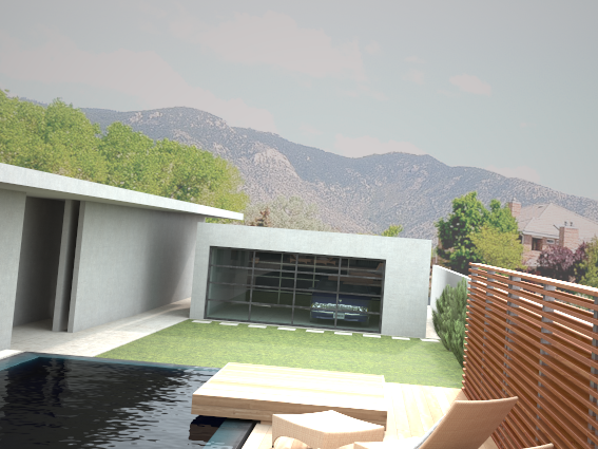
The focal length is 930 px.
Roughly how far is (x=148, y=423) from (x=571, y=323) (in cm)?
466

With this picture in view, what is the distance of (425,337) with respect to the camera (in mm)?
26743

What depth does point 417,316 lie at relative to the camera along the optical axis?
2677cm

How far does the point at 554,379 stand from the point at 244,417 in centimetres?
382

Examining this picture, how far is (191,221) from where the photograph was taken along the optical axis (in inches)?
1348

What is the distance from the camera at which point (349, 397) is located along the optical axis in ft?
33.6

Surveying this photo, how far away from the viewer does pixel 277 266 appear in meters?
27.2

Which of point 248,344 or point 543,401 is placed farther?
point 248,344

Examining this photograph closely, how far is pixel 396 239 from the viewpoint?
26.9 meters

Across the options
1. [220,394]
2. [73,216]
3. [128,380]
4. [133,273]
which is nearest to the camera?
[220,394]

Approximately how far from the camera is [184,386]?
38.3 ft

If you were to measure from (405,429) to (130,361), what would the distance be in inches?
191

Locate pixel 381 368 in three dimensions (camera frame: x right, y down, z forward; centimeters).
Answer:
(170, 293, 1943)

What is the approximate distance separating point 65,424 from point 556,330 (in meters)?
4.79

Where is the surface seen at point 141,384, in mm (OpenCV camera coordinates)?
(-1918, 1936, 11638)

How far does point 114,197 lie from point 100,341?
3587mm

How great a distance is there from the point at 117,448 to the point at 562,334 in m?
3.97

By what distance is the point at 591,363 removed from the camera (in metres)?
5.81

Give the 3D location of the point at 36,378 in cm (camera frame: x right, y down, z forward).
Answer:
(-315, 184, 1144)

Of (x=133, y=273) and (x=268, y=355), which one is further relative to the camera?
(x=133, y=273)

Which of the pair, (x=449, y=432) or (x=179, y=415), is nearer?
(x=449, y=432)

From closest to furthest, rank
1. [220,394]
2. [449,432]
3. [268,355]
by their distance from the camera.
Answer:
1. [449,432]
2. [220,394]
3. [268,355]

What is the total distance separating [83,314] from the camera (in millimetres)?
22124
